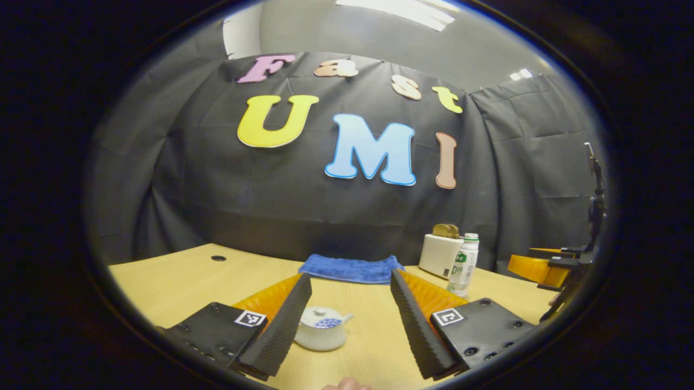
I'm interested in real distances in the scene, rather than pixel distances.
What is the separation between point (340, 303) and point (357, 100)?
896 millimetres

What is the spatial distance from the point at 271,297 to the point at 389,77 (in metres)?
1.137

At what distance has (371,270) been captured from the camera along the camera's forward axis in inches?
21.44

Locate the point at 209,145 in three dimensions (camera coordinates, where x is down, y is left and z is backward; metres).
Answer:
(-0.276, 0.638, -0.590)

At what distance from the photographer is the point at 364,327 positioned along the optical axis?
249 mm

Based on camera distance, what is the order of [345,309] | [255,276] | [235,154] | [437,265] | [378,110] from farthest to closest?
[378,110]
[235,154]
[437,265]
[255,276]
[345,309]

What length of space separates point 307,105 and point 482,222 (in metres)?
1.113

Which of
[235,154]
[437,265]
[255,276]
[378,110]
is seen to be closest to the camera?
[255,276]

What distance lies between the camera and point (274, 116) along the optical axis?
649mm

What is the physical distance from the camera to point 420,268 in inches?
25.18

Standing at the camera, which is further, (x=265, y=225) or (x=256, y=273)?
(x=265, y=225)

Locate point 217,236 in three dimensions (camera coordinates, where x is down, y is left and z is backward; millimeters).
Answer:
(196, 573, -606)

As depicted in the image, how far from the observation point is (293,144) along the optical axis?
64.6cm

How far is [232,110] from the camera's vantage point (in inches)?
24.38

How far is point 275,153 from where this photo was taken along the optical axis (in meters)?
0.633

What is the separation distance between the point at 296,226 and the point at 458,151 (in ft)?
2.911

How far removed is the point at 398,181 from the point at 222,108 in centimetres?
97.2

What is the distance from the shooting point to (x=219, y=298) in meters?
0.252

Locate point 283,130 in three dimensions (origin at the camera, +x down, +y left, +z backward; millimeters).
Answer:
(-319, 257, -643)

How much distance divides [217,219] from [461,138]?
51.14 inches

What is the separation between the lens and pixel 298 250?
2.100ft

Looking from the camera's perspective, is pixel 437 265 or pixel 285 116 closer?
pixel 437 265

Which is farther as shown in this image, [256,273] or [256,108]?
[256,108]
